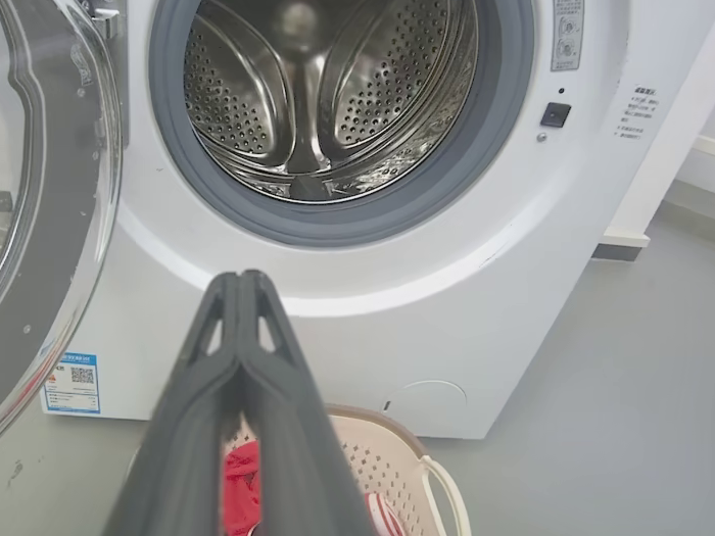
I need to know: is pixel (663, 239) nearer the camera than pixel (218, 13) is? Reply YES or NO.
Answer:
NO
Tell which is farther away: pixel (213, 57) or pixel (522, 187).
Answer:
Pixel (213, 57)
How far are pixel (611, 479) and pixel (213, 57) from each other? Say it as you would aloud.
Answer:
Eighty-seven centimetres
Determine whether pixel (434, 318) or pixel (499, 139) is closer to the camera.
Answer:
Pixel (499, 139)
Work out how far pixel (611, 479) is from the camera's viewpoint. Say it as you would aloud.
Answer:
Eighty centimetres
How far from pixel (434, 318) is pixel (522, 187)? Say it as you would aloud.
Answer:
Seventeen centimetres
